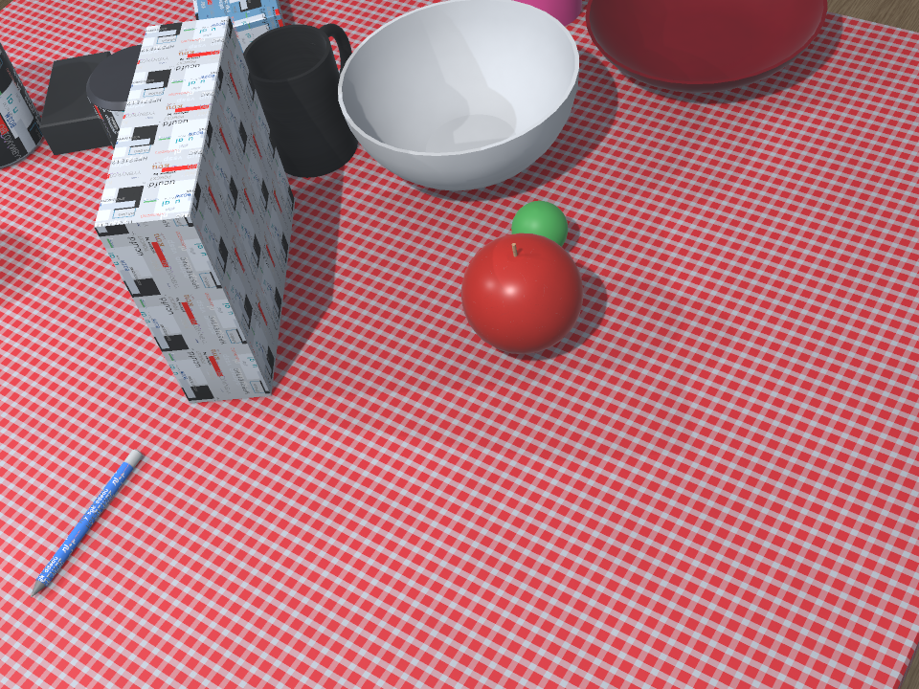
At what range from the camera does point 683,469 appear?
0.748 meters

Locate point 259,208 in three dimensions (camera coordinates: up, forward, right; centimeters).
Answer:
(9.4, 84.9, -13.8)

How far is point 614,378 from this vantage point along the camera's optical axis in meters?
0.799

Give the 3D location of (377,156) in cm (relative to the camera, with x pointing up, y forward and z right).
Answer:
(13.5, 88.1, -5.9)

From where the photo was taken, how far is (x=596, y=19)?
0.988 meters

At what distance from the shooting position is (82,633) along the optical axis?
740mm

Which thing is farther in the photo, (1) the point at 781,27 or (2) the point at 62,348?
(1) the point at 781,27

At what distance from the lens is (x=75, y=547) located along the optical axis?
777 millimetres

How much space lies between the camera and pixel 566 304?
2.556ft

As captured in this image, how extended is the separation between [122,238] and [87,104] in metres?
0.349

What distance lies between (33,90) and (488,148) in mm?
481

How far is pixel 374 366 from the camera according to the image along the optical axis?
83.6 cm

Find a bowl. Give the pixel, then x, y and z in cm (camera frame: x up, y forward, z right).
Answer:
(460, 91), at (20.3, 98.5, 0.1)

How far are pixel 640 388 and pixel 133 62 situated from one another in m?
0.446

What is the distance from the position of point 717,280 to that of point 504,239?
154mm

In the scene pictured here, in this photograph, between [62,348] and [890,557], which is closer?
[890,557]

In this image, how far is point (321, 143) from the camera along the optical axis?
0.943 m

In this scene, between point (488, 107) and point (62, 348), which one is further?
point (488, 107)
